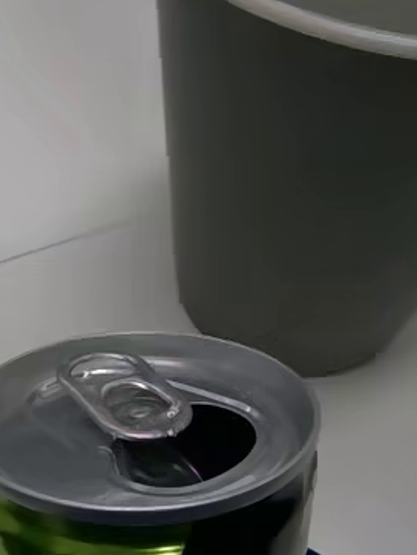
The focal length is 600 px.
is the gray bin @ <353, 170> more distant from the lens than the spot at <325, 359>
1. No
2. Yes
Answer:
1
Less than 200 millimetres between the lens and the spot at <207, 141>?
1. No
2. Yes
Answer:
1
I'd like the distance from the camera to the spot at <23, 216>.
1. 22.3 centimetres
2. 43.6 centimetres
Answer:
2
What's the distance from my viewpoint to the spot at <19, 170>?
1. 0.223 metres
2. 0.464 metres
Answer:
2
